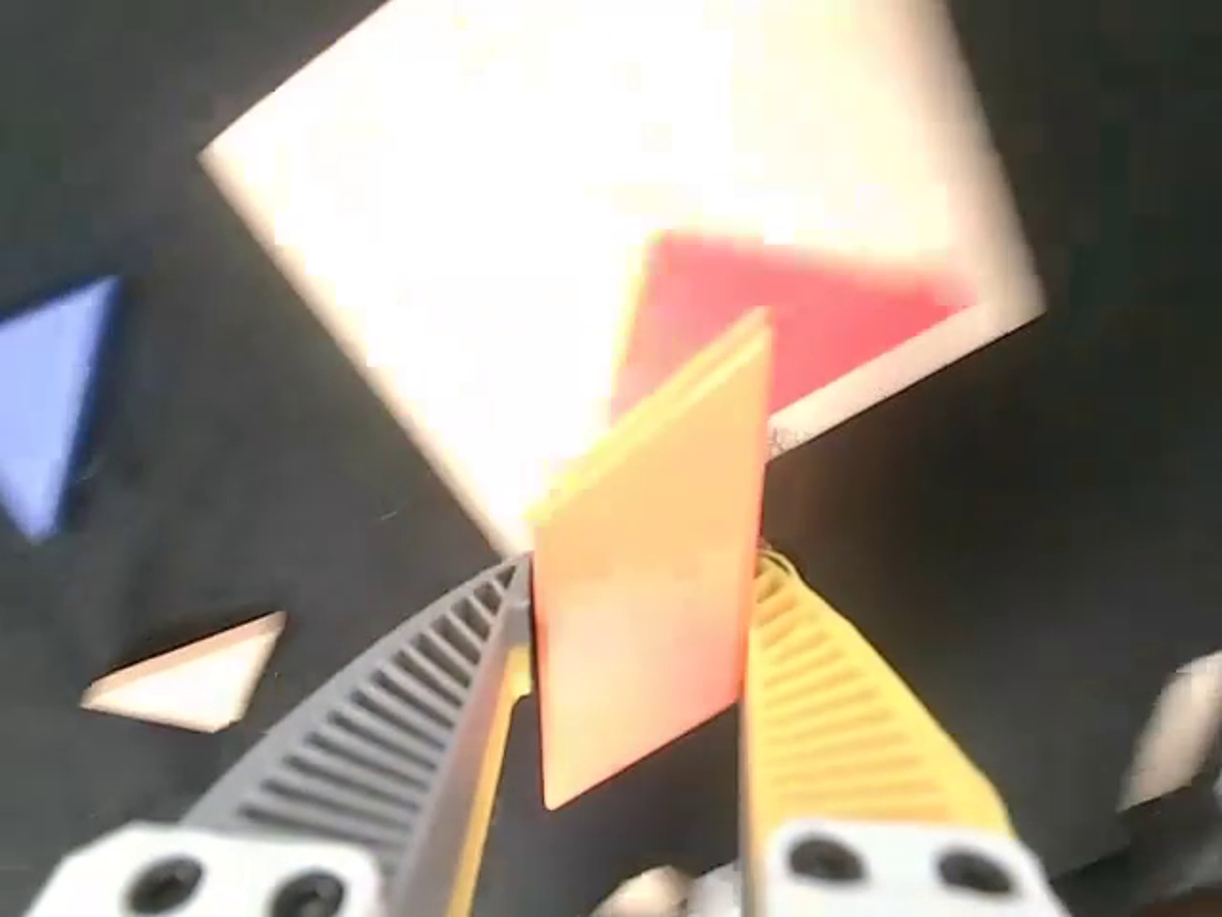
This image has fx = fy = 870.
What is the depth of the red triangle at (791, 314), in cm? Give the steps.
Physical span ≈ 3.4 cm
Edges: (785, 408), (796, 258)
Span in pixels = √((796 − 785)² + (408 − 258)²) = 150 px
Depth = focal length × physical span / span in pixels = 870 × 3.4 / 150 = 19.7 cm
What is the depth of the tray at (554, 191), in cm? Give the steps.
Physical span ≈ 13.6 cm
Edges: (327, 325), (964, 78)
Span in pixels = √((964 − 327)² + (325 − 78)²) = 683 px
Depth = focal length × physical span / span in pixels = 870 × 13.6 / 683 = 17.3 cm
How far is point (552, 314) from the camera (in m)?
0.183
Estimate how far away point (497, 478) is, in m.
0.205
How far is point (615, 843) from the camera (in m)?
0.264
